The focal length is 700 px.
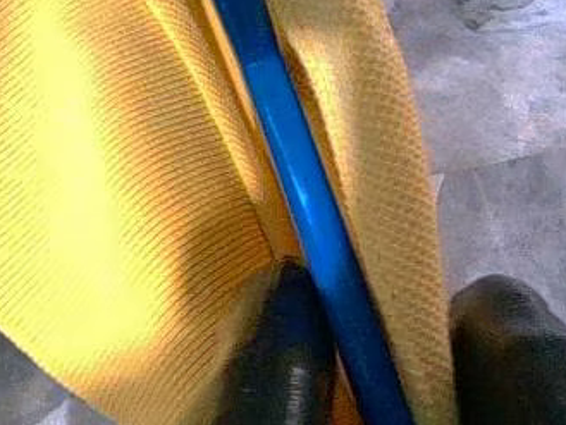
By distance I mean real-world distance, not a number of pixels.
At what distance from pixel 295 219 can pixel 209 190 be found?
1.02 inches

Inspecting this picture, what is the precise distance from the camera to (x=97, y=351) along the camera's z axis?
0.112 meters

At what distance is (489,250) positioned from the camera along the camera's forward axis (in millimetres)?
949

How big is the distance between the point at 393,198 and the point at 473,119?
0.987 m

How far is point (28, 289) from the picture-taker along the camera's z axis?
0.371 feet

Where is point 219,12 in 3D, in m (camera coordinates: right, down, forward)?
(-0.008, -0.025, 0.091)

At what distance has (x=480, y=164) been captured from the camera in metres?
0.993

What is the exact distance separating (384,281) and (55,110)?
0.066 m

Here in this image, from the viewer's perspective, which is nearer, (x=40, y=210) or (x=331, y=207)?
(x=331, y=207)

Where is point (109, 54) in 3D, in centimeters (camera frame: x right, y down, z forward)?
(-2.7, -2.5, 11.6)

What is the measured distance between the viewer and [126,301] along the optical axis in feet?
0.361

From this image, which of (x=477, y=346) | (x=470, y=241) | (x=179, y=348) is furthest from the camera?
(x=470, y=241)

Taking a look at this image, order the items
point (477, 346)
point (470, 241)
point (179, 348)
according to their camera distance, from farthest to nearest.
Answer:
point (470, 241) → point (179, 348) → point (477, 346)

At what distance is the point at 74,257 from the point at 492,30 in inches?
41.98

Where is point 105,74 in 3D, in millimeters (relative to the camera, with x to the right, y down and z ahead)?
(-28, -22, 116)

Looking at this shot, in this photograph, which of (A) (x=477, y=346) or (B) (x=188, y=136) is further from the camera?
(B) (x=188, y=136)

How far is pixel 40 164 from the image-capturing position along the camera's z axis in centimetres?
11.6

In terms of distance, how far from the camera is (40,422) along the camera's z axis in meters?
0.803

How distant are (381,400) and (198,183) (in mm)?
47

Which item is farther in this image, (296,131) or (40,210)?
(40,210)

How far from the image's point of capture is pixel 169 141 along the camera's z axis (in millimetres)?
113

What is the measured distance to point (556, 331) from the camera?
69mm
